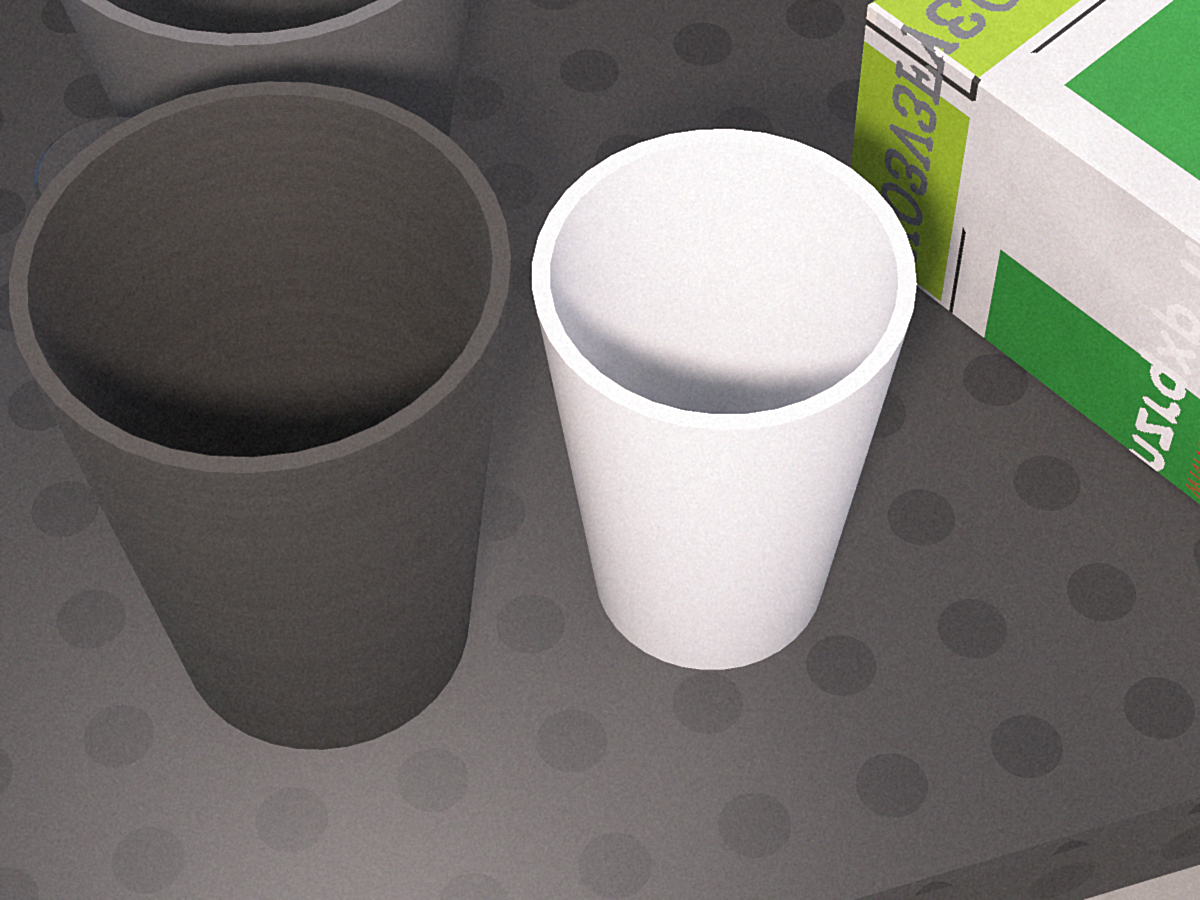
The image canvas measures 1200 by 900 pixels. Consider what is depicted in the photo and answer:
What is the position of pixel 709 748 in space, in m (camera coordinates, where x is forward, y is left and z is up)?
(0.506, -0.021, -0.057)

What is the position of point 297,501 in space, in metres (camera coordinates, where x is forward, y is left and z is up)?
(0.417, 0.048, -0.008)

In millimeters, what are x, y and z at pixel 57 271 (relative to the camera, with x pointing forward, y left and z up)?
(444, 91, 30)

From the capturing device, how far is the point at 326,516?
0.424m

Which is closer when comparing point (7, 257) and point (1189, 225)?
point (1189, 225)

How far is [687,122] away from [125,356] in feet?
0.567

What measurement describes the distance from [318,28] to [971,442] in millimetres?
160

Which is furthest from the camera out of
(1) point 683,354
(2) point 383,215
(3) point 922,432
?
(3) point 922,432

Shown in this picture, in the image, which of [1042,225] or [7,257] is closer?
[1042,225]

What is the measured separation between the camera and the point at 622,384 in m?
0.505

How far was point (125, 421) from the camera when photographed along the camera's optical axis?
18.84 inches

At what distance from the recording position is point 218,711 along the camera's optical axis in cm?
50.8

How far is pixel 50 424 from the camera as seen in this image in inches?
21.70

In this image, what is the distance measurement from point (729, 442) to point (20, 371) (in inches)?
7.50

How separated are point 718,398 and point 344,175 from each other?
9.5cm

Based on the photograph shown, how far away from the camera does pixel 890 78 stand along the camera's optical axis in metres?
0.531

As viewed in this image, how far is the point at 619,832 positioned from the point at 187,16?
0.695 feet

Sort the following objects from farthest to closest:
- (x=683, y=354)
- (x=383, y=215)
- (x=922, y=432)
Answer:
(x=922, y=432), (x=683, y=354), (x=383, y=215)

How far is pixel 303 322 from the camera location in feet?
1.623

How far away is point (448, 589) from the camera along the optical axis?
0.478m

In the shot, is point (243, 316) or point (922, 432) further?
point (922, 432)

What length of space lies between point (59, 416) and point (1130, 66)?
22.0cm

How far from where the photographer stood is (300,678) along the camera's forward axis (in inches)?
18.77
